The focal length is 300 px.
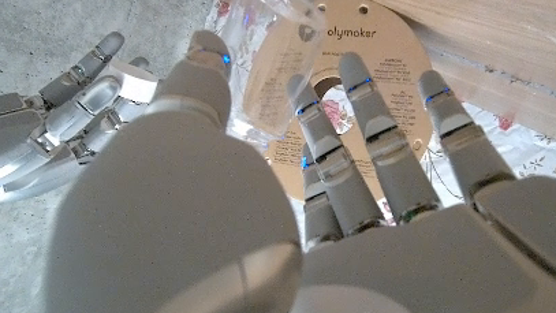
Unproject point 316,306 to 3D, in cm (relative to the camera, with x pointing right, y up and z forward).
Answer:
(0.8, -2.6, 5.7)

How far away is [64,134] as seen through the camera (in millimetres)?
263

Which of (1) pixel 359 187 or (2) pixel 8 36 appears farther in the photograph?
(2) pixel 8 36

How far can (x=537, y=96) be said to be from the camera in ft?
0.974

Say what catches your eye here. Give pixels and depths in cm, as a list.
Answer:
- medicine bottle [267, 34]: 13.5 cm

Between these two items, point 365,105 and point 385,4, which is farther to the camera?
point 385,4

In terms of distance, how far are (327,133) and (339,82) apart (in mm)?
183

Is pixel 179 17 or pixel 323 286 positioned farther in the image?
pixel 179 17

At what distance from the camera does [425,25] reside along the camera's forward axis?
0.888 feet

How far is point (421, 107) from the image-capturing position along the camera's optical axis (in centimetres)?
27.2

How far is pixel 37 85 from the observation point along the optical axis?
0.812 m

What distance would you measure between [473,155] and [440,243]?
0.061 metres

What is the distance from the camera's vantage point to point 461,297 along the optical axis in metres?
0.051

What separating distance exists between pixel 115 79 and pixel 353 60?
0.203 m

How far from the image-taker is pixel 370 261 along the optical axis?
0.062 metres

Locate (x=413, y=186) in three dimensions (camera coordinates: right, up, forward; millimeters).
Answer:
(50, -10, 107)

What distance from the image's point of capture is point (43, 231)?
0.985m

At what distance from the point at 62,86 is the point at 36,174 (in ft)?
0.286
